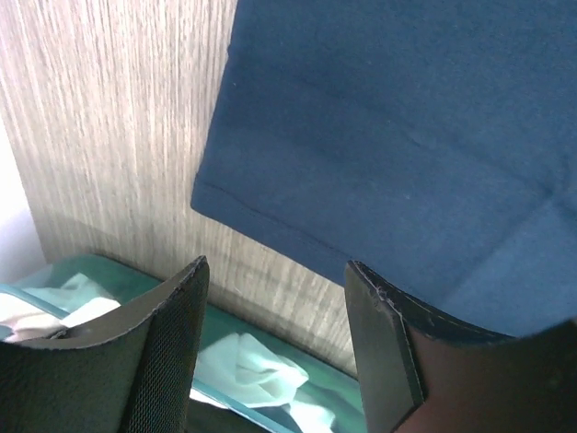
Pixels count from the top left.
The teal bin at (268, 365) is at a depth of 24.2 cm.
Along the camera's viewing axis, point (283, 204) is 20.2 cm out.
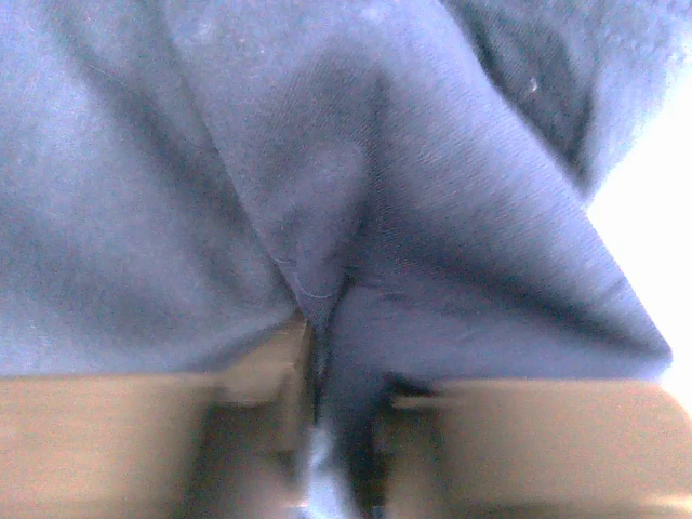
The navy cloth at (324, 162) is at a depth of 10.9 cm.
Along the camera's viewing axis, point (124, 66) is 11.0 cm out.
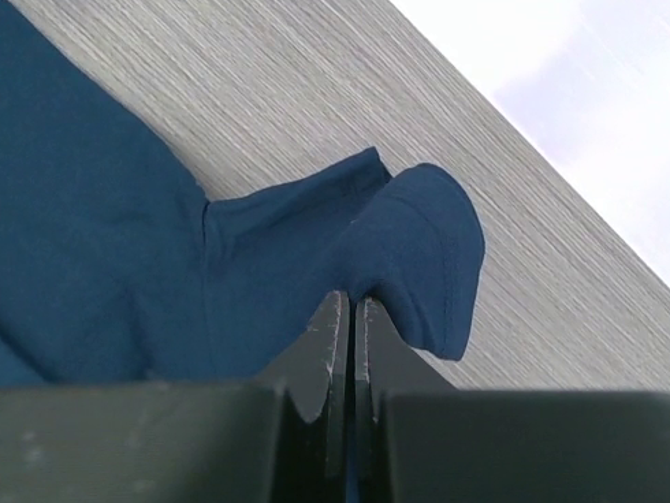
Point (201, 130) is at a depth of 34.4 cm.
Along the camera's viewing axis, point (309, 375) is 8.9 cm out.
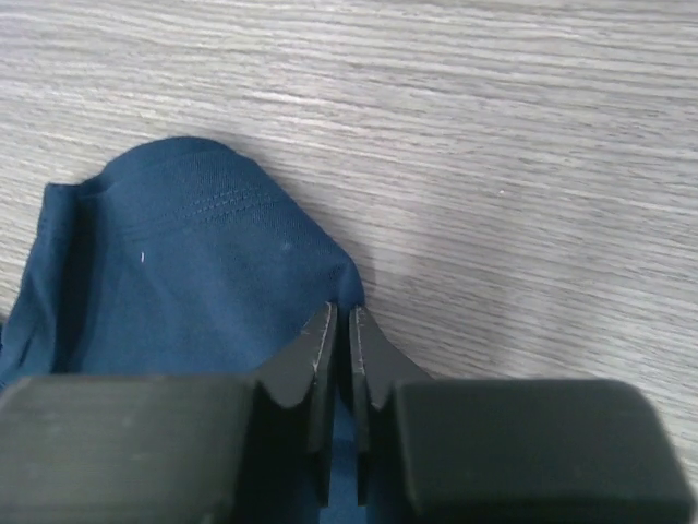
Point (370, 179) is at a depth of 15.4 cm.
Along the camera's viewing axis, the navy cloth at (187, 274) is 16.3 cm out.
